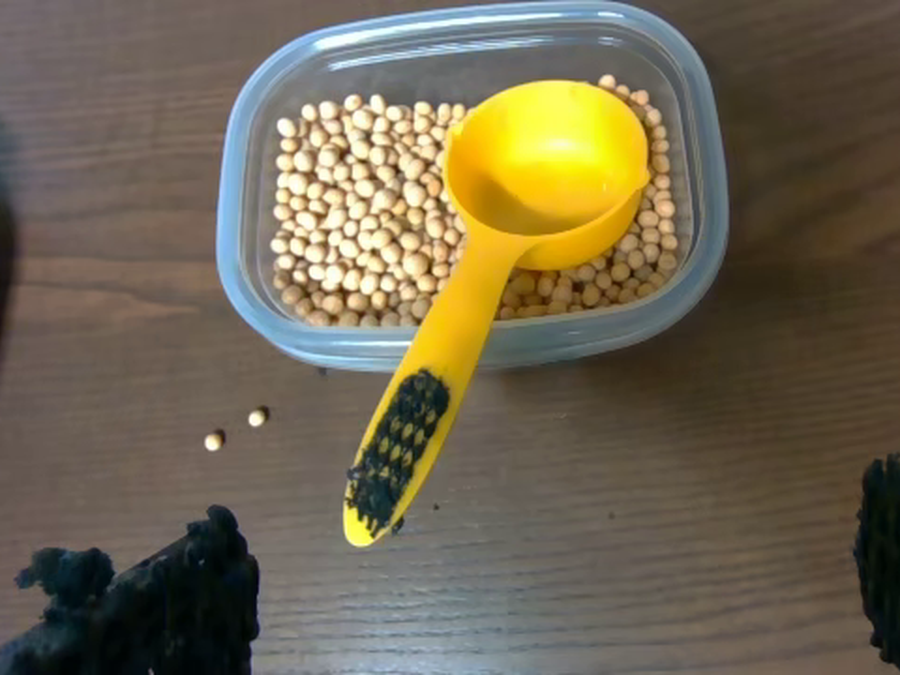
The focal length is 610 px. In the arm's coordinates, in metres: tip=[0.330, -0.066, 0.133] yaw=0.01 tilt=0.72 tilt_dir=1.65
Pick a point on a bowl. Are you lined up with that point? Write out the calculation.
Bowl: pixel (449, 55)
Where the gripper would land if lowered straight down: (556, 534)
Error right in the image ≈ -0.034 m
Error up in the image ≈ 0.160 m
Image right, in the arm's axes = (cos(yaw), sin(yaw)) = (cos(0.01), sin(0.01)) = (1.000, 0.010)
Image up, in the arm's axes = (-sin(yaw), cos(yaw)) = (-0.010, 1.000)
Move = error right * image right + error up * image up = -0.034 * (1.000, 0.010) + 0.160 * (-0.010, 1.000) = (-0.036, 0.160) m
Target = tip + move = (0.330, -0.066) + (-0.036, 0.160) = (0.294, 0.094) m
Distance to move = sqrt((-0.036)^2 + 0.160^2) = 0.164 m
Lined up (within 0.02 m)? 0.164 >= 0.02, so no
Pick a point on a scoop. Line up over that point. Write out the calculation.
Scoop: pixel (544, 171)
Where the gripper would land if lowered straight down: (556, 534)
Error right in the image ≈ -0.002 m
Error up in the image ≈ 0.123 m
Image right, in the arm's axes = (cos(yaw), sin(yaw)) = (cos(0.01), sin(0.01)) = (1.000, 0.010)
Image up, in the arm's axes = (-sin(yaw), cos(yaw)) = (-0.010, 1.000)
Move = error right * image right + error up * image up = -0.002 * (1.000, 0.010) + 0.123 * (-0.010, 1.000) = (-0.003, 0.123) m
Target = tip + move = (0.330, -0.066) + (-0.003, 0.123) = (0.327, 0.057) m
Distance to move = sqrt((-0.003)^2 + 0.123^2) = 0.123 m
Lined up before moving (within 0.02 m)? 0.123 >= 0.02, so no
